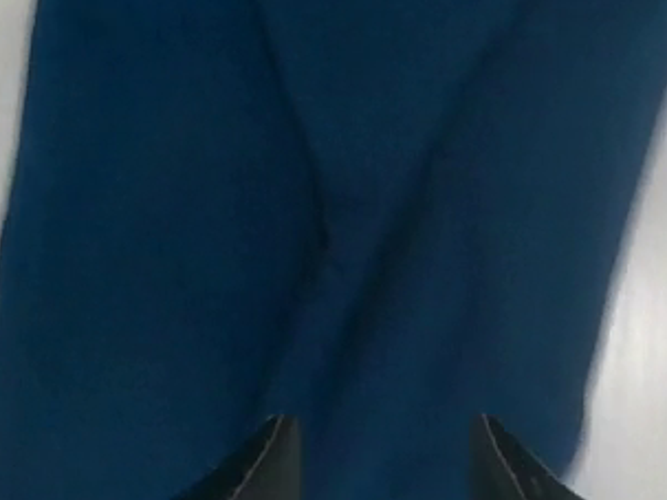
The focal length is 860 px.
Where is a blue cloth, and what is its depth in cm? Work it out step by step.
Position in the image: (353, 56)
Endpoints: (0, 248), (598, 339)
Apparent span = sqrt((598 - 0)^2 + (339 - 248)^2) = 605 px
Actual span: about 18.9 cm
Distance = focal length * actual span / apparent span = 860 * 18.9 / 605 = 26.9 cm
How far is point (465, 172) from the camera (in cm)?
26.1
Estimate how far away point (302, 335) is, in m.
0.267
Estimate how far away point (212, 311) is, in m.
0.268
